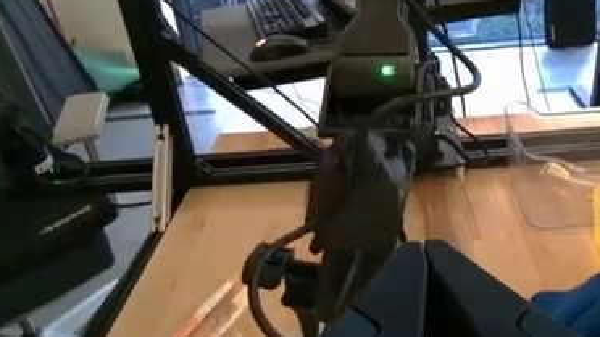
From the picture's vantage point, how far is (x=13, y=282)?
123.7 centimetres

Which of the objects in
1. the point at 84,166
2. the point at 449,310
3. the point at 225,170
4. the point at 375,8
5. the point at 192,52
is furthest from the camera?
the point at 84,166

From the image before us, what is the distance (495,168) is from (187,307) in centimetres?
46.7

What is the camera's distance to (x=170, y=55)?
0.740 m

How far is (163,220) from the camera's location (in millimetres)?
757

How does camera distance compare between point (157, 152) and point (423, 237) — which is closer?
point (423, 237)

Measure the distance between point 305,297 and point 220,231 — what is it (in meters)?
0.317

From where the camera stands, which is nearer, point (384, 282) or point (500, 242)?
point (384, 282)

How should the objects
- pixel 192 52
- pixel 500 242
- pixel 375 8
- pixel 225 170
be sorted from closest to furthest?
1. pixel 375 8
2. pixel 500 242
3. pixel 192 52
4. pixel 225 170

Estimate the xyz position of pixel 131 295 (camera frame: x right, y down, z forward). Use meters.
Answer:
(-0.190, 0.147, 0.637)

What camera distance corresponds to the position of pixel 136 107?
3.707m

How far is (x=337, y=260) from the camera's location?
0.361m

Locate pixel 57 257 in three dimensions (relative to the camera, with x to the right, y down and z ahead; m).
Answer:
(-0.534, 0.199, 1.263)

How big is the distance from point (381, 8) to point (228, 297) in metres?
0.359

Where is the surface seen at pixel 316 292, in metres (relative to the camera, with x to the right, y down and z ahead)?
(0.015, 0.097, 0.411)

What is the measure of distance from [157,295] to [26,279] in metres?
0.760

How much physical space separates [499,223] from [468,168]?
14.5cm

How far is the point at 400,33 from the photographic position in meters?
0.400

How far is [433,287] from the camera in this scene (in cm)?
8.3

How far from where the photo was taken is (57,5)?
3.670m

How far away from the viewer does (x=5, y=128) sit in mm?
824

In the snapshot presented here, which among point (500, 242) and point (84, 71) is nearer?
point (500, 242)

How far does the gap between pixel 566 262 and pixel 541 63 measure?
316.7cm
